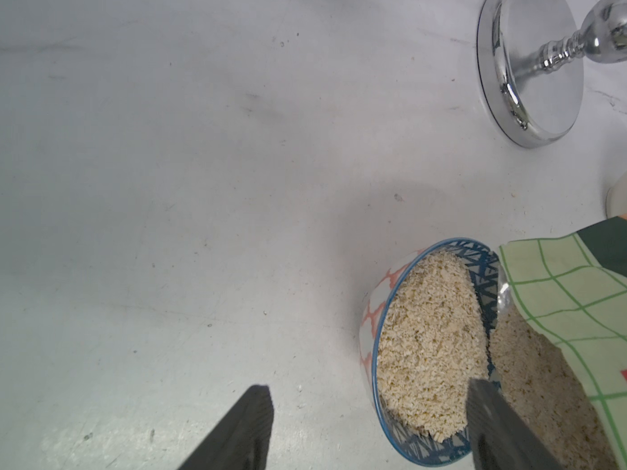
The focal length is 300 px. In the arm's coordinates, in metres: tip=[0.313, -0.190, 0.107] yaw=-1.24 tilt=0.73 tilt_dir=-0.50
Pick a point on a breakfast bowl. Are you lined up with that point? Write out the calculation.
Breakfast bowl: pixel (433, 453)
Going straight down, the gripper lands at: (264, 318)
Error right in the picture ≈ 0.078 m
Error up in the picture ≈ -0.071 m
Picture right, in the arm's axes = (cos(yaw), sin(yaw)) = (cos(-1.24), sin(-1.24)) = (0.325, -0.946)
Picture up, in the arm's axes = (-sin(yaw), cos(yaw)) = (0.946, 0.325)
Move = error right * picture right + error up * picture up = 0.078 * (0.325, -0.946) + (-0.071) * (0.946, 0.325) = (-0.042, -0.097) m
Target = tip + move = (0.313, -0.190) + (-0.042, -0.097) = (0.271, -0.287) m
Distance to move = sqrt((-0.042)^2 + (-0.097)^2) = 0.106 m
Lined up (within 0.02 m)? 0.106 >= 0.02, so no
